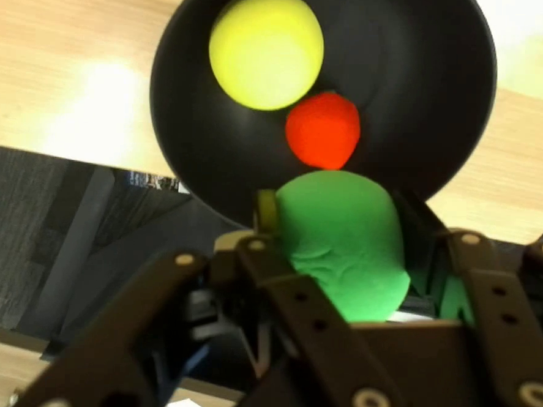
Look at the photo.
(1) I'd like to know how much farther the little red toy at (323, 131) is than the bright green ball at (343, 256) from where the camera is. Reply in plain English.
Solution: 0.110 m farther.
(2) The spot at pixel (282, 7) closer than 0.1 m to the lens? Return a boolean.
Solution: false
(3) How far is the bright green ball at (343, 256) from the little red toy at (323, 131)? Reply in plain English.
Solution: They're about 0.125 m apart.
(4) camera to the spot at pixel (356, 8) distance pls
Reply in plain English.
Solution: Close to 0.253 m.
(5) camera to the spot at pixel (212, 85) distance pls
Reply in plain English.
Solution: Somewhere near 0.269 m.
